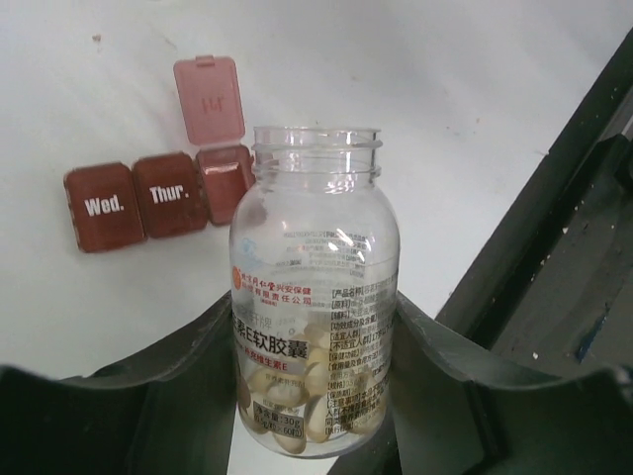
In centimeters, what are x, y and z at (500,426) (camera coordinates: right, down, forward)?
(2.5, 2.6, 5.3)

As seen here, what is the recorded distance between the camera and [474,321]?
253 mm

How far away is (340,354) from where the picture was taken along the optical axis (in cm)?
10.2

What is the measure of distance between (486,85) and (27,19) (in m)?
0.275

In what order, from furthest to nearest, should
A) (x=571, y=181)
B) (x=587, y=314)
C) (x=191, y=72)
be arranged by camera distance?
(x=571, y=181)
(x=587, y=314)
(x=191, y=72)

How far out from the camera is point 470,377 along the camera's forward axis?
0.224 feet

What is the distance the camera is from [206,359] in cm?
8.8

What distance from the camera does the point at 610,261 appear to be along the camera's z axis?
0.280 m

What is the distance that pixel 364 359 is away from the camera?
0.106m

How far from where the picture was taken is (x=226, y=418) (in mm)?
106

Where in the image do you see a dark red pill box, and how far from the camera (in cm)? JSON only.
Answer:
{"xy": [148, 202], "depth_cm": 17.9}

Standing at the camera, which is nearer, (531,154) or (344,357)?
(344,357)

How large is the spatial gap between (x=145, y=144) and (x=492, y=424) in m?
0.203

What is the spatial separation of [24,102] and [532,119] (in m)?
0.314

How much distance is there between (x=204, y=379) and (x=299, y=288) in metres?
0.030

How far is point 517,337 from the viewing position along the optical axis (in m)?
0.252

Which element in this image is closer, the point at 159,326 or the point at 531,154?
the point at 159,326

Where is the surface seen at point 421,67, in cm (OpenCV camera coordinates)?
(6.8, -11.5, 25.5)
